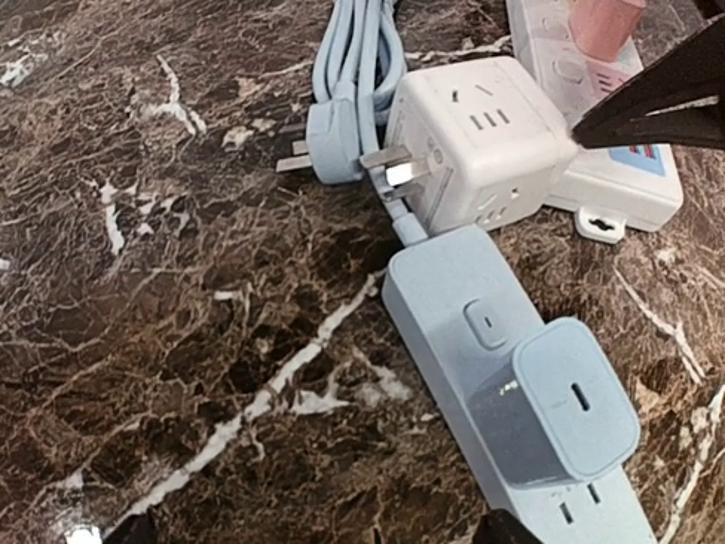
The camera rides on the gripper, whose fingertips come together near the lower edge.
Q1. What move in the plane perpendicular to the gripper's axis makes the tool tip face the power strip at pixel (620,188) head-on?
A1. 5.3 inches right and 1.6 inches up.

Q2. i need the depth for the plug at pixel (479,143)
A2. Somewhere near 6.6 inches.

Q3. How much more must the gripper move forward for its fingers to be level with the power strip at pixel (620,188)?
A3. About 5.3 inches.

Q4. I need to line up with the plug at pixel (479,143). How far sideways?
A4. Roughly 2.2 inches right.

Q5. As the gripper's camera sees it, which way, up or down, to aim at the plug at pixel (479,143)?
A5. Up, in the image.

